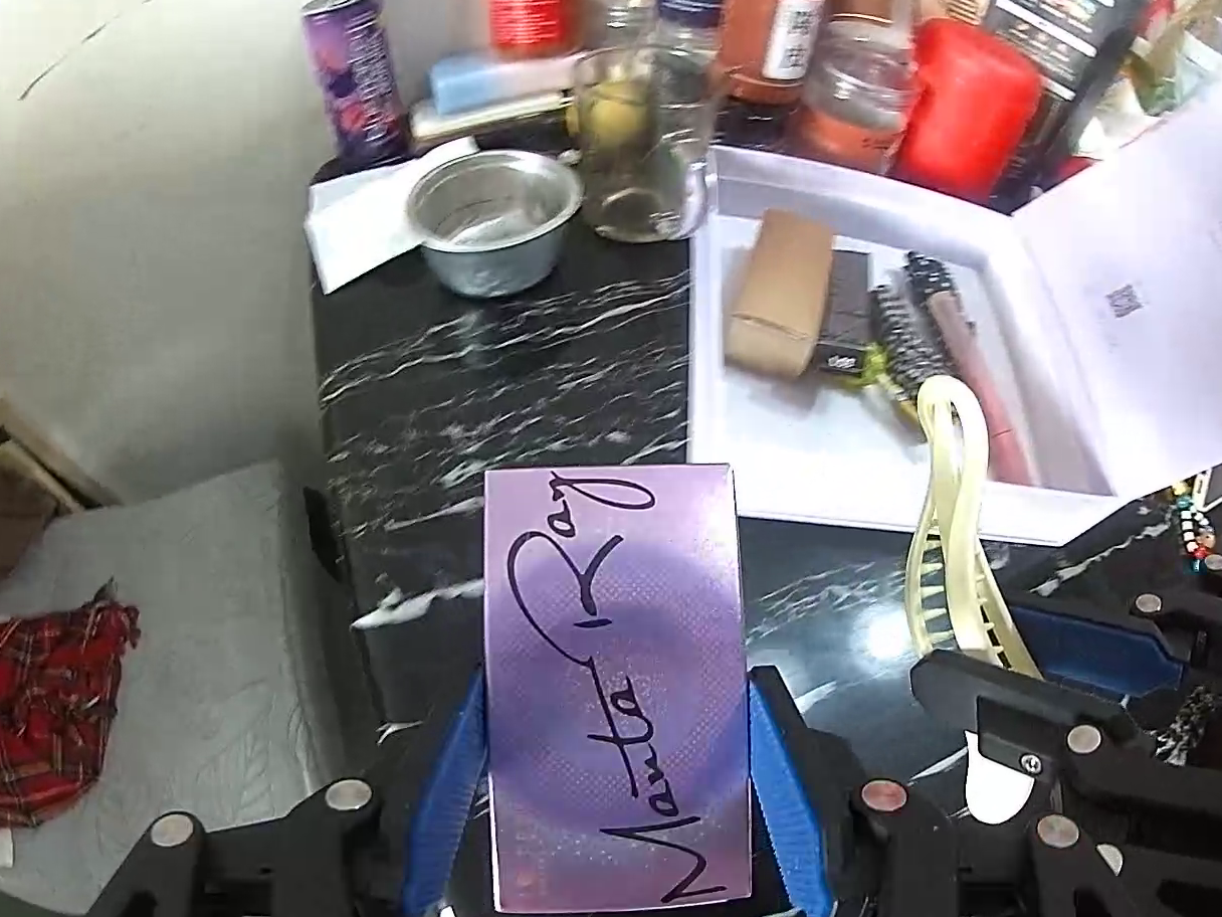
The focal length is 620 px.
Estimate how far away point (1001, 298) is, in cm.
34.6
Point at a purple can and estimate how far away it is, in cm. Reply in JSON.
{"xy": [347, 41], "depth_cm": 29.8}
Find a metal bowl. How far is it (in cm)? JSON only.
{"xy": [486, 218], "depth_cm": 34.9}
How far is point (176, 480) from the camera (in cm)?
67.4
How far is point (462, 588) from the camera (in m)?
0.268
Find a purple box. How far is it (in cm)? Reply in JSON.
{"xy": [614, 659], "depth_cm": 11.1}
